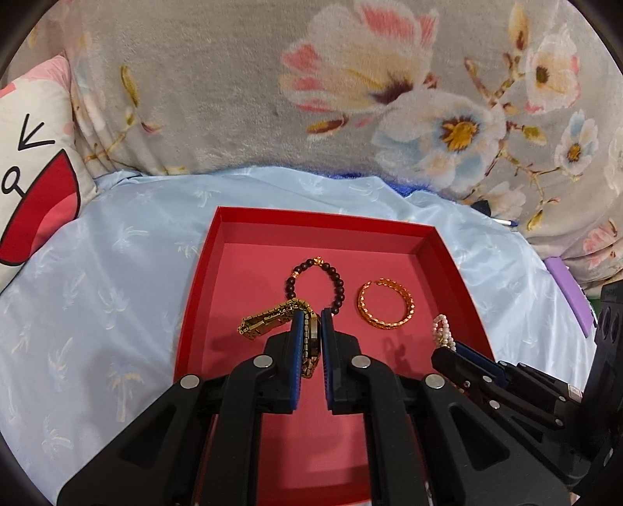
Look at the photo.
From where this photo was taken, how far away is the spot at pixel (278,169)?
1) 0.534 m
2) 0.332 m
2
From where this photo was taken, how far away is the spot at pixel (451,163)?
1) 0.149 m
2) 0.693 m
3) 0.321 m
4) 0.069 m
3
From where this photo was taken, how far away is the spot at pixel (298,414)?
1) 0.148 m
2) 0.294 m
1
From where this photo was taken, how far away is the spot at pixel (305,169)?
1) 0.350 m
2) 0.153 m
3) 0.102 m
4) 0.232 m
1
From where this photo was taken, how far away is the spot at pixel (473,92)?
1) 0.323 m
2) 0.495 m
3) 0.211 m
3
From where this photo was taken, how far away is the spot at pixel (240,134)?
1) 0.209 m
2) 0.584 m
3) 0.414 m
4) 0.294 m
4
